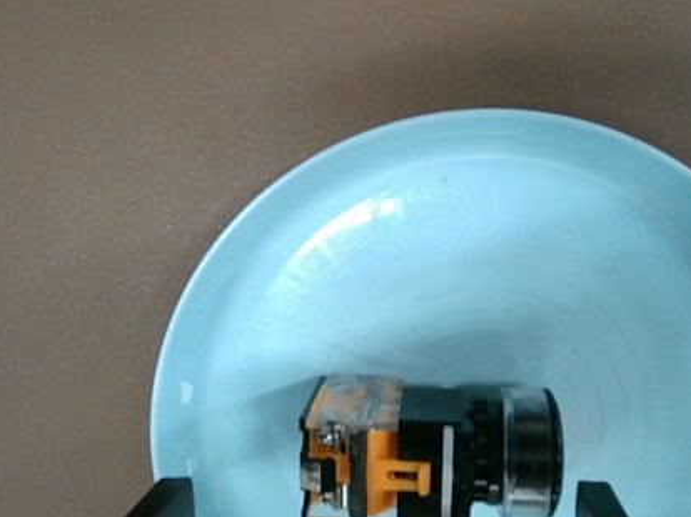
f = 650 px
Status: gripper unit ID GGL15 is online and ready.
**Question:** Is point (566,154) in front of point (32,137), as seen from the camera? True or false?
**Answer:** true

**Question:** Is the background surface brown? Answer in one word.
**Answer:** Yes

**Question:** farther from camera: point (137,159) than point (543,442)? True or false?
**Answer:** true

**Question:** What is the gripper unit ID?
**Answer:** GGL15

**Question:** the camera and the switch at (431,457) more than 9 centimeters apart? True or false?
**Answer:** true

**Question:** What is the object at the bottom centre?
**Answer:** It is a black and orange switch with a round metal-rimmed end.

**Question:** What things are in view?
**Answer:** A light blue plate, a switch, and two dark gripper tips are in view on a plain surface.

